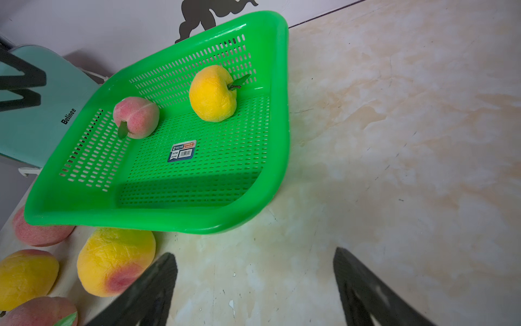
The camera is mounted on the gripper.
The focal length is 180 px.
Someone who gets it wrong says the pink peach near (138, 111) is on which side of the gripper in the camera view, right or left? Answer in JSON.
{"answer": "right"}
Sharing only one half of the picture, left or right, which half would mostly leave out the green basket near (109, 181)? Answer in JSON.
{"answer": "right"}
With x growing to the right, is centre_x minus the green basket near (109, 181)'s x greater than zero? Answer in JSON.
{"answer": "yes"}
